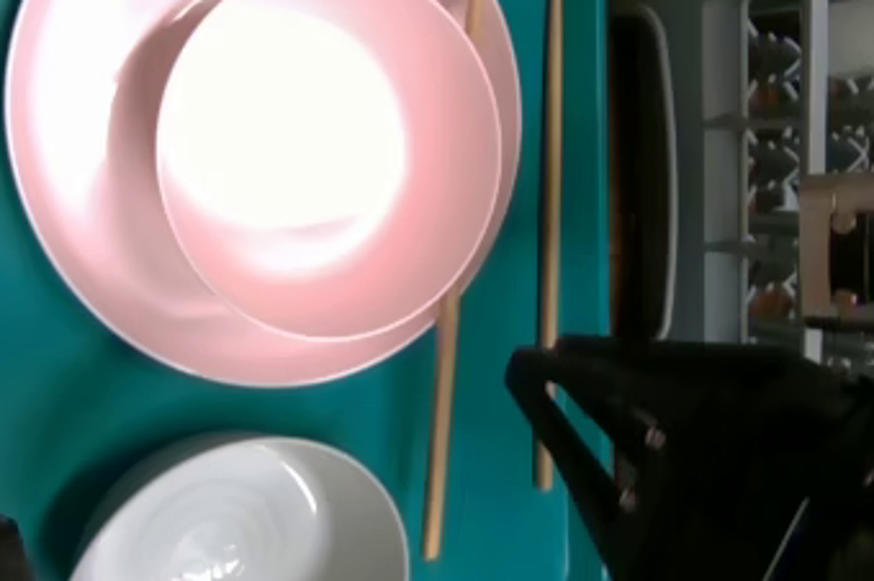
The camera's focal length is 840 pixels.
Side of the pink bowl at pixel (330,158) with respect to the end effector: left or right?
Left

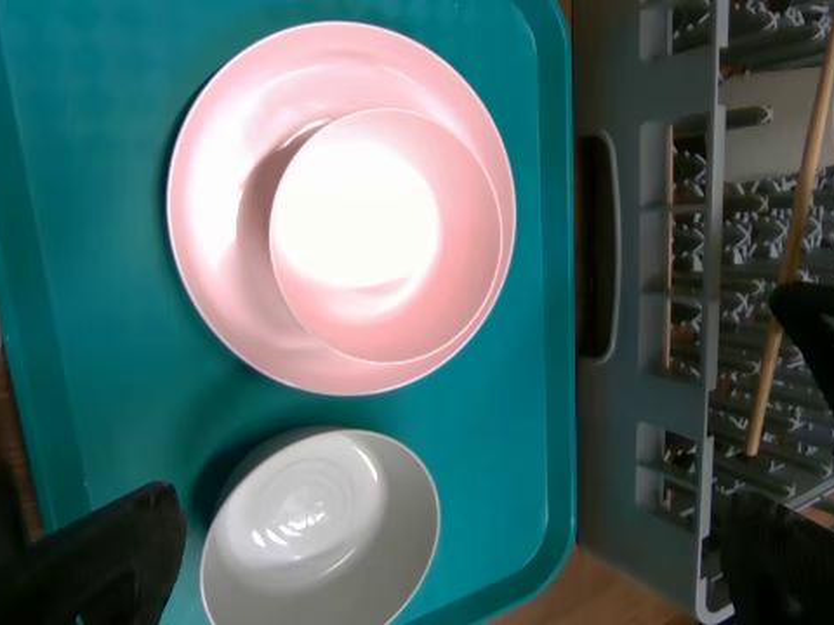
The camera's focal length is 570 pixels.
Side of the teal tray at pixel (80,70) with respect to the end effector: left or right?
Left

